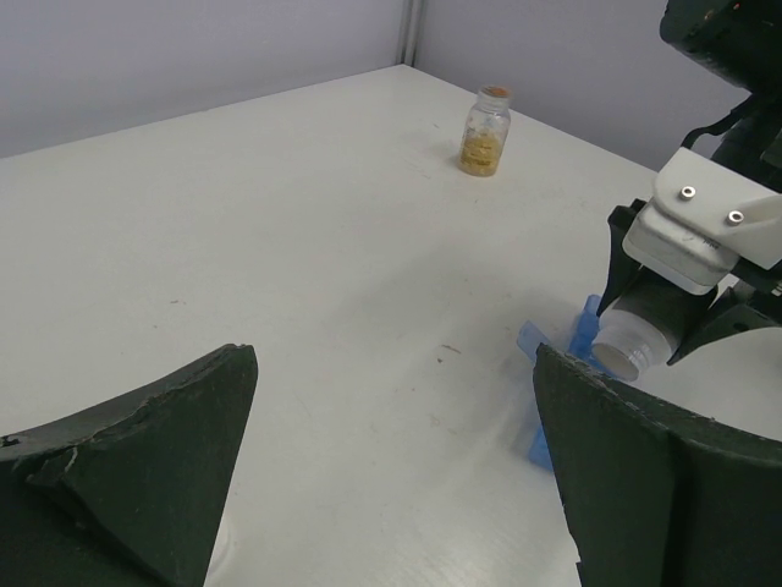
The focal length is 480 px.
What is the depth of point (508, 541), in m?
0.270
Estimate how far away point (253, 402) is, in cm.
31.6
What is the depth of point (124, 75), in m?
0.554
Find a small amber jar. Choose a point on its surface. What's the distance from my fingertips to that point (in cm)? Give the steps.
Where the fingertips would meet: at (391, 356), depth ≈ 14.9 cm
Small amber jar: at (486, 129), depth ≈ 54.8 cm
Ahead = object depth − fingertip depth = 54.8 − 14.9 = 39.9 cm
Right of the fingertips ≈ 11.0 cm
Down from the fingertips ≈ -21.2 cm
Straight-line distance = √(ahead² + right² + down²) = √(39.9² + 11.0² + (-21.2)²) = 46.5 cm
